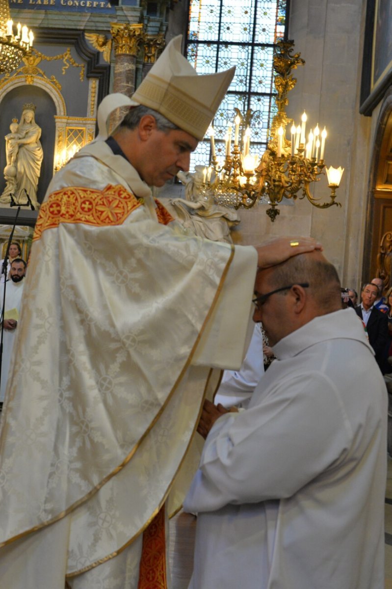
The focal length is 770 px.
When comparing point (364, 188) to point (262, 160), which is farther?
point (364, 188)

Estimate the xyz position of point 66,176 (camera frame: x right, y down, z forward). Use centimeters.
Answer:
(-40, -36, 238)

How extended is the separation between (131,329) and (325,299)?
1.80 feet

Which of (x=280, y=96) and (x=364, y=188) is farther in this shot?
(x=364, y=188)

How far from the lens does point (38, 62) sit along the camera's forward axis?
14.7 meters

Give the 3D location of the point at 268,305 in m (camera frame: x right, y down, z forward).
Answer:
(0.20, 0.03, 2.14)

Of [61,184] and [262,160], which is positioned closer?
[61,184]

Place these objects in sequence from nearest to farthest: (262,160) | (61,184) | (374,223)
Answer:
1. (61,184)
2. (262,160)
3. (374,223)

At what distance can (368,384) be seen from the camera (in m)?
1.92

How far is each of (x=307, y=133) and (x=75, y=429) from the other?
44.0 feet

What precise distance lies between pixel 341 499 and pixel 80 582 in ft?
2.70

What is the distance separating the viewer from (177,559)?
450cm

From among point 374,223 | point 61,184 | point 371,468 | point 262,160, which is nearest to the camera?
point 371,468

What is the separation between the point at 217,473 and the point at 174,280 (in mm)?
568

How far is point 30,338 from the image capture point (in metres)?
2.28

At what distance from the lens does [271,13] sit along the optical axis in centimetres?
1664

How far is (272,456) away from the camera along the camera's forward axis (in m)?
1.89

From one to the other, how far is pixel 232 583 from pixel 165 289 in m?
0.82

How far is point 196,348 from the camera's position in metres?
2.23

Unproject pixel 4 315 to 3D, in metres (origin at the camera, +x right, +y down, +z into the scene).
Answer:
(-2.28, 0.25, 9.20)

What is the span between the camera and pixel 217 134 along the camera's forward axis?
16281 mm

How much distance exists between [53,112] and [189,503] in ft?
44.4

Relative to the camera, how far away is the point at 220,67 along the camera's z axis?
659 inches
